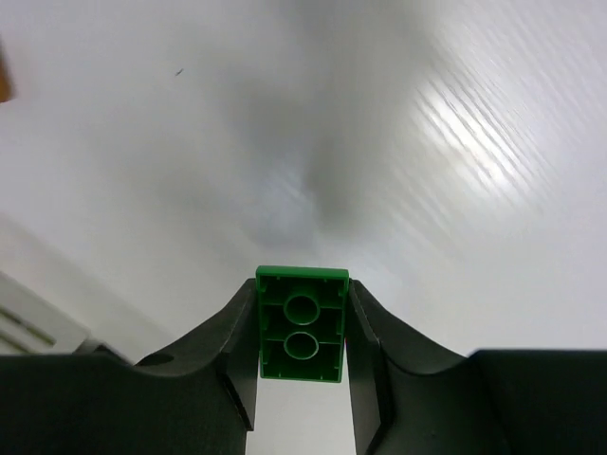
What's the camera's distance to the dark green brick @ (x=302, y=322)? Measure in m. 0.129
Roughly how far is point (x=480, y=264) from the dark green brick @ (x=302, y=322) in the actual scene? Measure in m. 0.109
what is distance of point (x=463, y=75) to the camera
Measure in m. 0.151
